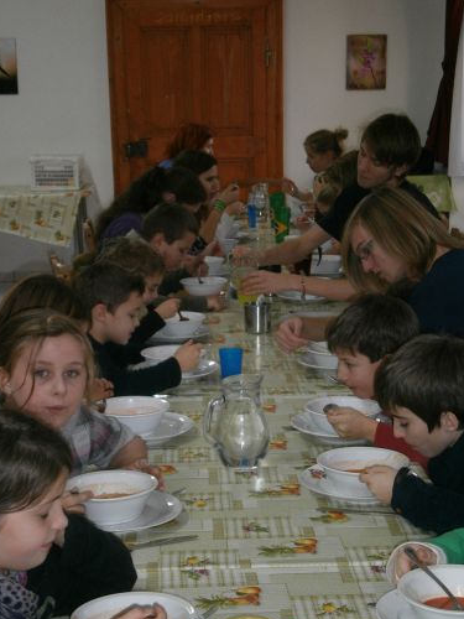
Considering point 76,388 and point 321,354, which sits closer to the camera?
point 76,388

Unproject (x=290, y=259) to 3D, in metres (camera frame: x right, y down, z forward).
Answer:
(0.26, -0.22, 4.45)

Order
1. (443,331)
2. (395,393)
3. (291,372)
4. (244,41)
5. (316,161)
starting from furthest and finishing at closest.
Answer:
1. (244,41)
2. (316,161)
3. (291,372)
4. (443,331)
5. (395,393)

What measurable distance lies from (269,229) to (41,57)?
317cm

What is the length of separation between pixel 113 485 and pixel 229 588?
42 cm

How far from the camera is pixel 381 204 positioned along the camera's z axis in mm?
2695

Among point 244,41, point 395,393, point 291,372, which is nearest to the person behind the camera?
point 395,393

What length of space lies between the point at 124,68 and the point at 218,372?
18.4 ft

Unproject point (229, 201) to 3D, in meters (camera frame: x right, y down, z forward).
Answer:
(-0.01, -0.66, 6.15)

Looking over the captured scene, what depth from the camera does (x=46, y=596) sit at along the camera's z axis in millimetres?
1506

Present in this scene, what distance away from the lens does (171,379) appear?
9.00 feet

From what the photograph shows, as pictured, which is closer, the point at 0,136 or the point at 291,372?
the point at 291,372

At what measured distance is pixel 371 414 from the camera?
2.40 meters

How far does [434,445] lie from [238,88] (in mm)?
6623

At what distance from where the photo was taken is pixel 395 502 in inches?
69.9

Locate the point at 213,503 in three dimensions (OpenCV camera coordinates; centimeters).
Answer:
(-4, 37, 191)

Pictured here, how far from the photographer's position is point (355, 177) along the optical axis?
4653 mm

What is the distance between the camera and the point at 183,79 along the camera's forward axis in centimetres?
819

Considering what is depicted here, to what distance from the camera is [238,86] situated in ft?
26.9

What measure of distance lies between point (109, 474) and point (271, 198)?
424 cm

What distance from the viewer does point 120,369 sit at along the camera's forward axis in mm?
2880

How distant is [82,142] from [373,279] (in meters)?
5.72
